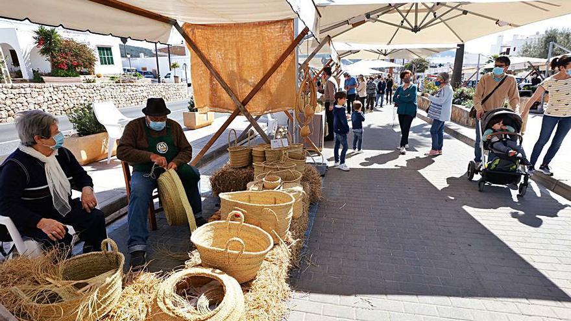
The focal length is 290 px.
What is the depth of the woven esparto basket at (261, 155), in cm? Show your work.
Endpoints: (260, 144), (260, 162)
True size ≈ 27.9 cm
Apparent size = 162 - 144 = 18 px
Depth = focal length * true size / apparent size = 290 * 27.9 / 18 = 449.5 cm
